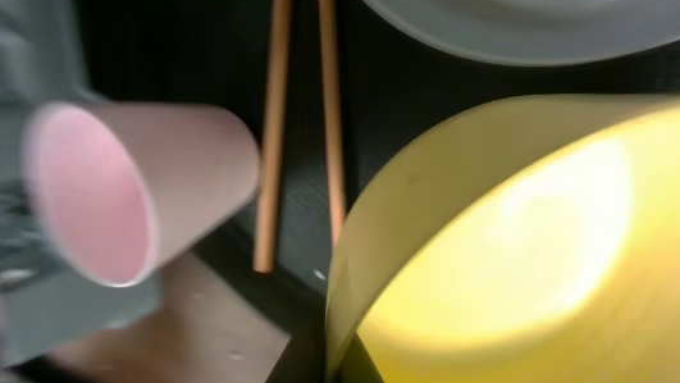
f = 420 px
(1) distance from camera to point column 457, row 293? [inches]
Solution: 5.2
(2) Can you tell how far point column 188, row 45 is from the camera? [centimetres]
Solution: 23.0
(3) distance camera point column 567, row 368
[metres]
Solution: 0.126
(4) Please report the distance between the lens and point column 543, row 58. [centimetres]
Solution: 15.0
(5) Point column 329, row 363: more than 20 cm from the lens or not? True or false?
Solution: false
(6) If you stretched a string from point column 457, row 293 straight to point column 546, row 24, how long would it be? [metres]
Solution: 0.101
